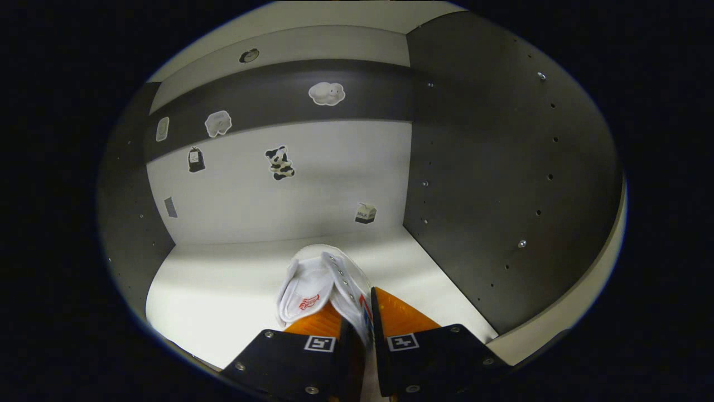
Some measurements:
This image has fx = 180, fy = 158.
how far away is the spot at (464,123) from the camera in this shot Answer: Relative to the camera, the spot at (464,123) sits at a depth of 15 centimeters.
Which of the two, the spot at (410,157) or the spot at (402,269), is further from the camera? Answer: As for the spot at (410,157) and the spot at (402,269), the farther away is the spot at (410,157).
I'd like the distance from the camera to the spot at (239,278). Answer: The z-distance from the camera to the spot at (239,278) is 20 centimeters.
